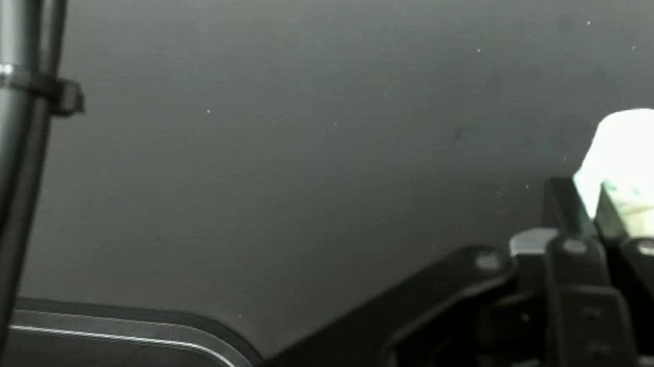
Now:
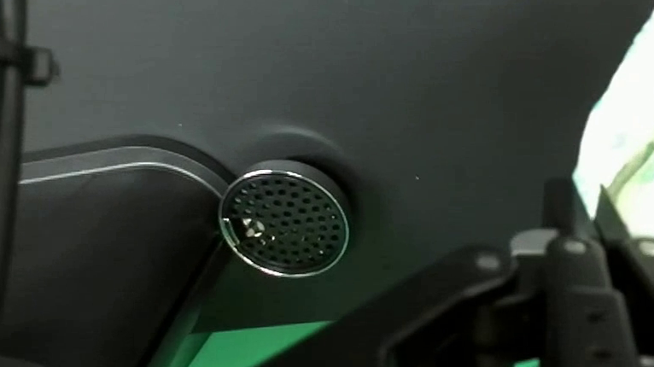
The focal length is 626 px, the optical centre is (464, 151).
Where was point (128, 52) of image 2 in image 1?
[218, 239]
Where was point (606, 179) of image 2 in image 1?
moved
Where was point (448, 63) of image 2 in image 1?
hidden
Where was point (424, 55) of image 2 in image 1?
hidden
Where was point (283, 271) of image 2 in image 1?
out of view
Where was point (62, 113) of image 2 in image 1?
[137, 277]
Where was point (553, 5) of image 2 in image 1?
hidden
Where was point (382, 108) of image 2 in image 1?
hidden
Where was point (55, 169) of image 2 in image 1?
[109, 328]
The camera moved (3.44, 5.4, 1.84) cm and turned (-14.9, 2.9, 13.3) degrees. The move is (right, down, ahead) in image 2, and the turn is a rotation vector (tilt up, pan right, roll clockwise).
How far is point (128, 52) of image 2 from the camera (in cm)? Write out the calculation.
In image 1: (218, 239)
Lens distortion: small
With the camera's turn undone = (218, 239) rotated by (14.9, -2.9, -13.3) degrees = (193, 135)
Disparity in y = 135 - 52 = 83 px
Pixels from centre = 135 - 151 = -16 px
Depth = (focal length × move down - pixels from centre × move ahead) / disparity = (626 × 5.4 - (-16) × 1.84) / 83 = (3380.4 - (-29.44)) / 83 = 3409.84 / 83 = 41.1 cm
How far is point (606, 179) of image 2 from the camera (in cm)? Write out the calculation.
In image 1: it moved, so can't triangulate
Estimated depth ≈ 16.2 cm
